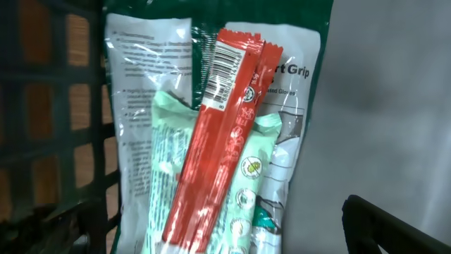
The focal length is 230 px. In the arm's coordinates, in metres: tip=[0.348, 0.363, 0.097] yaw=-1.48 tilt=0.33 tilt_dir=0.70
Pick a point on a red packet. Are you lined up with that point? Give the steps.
Red packet: pixel (219, 134)
Spot straight below the gripper: (236, 178)
Gap right in the image ~ -0.009 m
Gap up in the image ~ 0.025 m
Image right, in the arm's axes = (cos(yaw), sin(yaw)) = (cos(-1.48), sin(-1.48)) = (0.091, -0.996)
Image up, in the arm's axes = (-sin(yaw), cos(yaw)) = (0.996, 0.091)
Move = gap right * image right + gap up * image up = -0.009 * (0.091, -0.996) + 0.025 * (0.996, 0.091) = (0.024, 0.011) m
New position = tip + move = (0.348, 0.363) + (0.024, 0.011) = (0.372, 0.374) m
Length of the move = sqrt(0.024**2 + 0.011**2) = 0.026 m
Lined up (within 0.02 m)? 0.026 >= 0.02, so no
